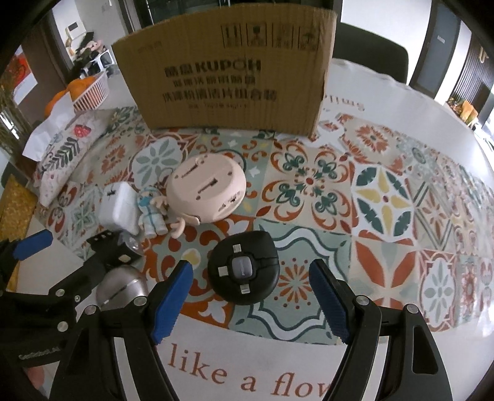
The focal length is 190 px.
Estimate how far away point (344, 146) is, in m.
0.204
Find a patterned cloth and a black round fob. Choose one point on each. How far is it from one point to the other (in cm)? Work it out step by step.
Patterned cloth: pixel (398, 220), depth ≈ 15.9 cm
Black round fob: pixel (244, 263), depth ≈ 12.9 cm
Difference in the image plane ≈ 16.7 cm
Depth difference = 15.9 - 12.9 = 3.0 cm
Straight-line distance = √(difference in the image plane² + depth difference²) = √(16.7² + 3.0²) = 17.0 cm
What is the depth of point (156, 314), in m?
0.066
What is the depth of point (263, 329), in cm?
13.1
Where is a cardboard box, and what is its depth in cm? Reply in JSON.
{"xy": [246, 66], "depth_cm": 13.5}
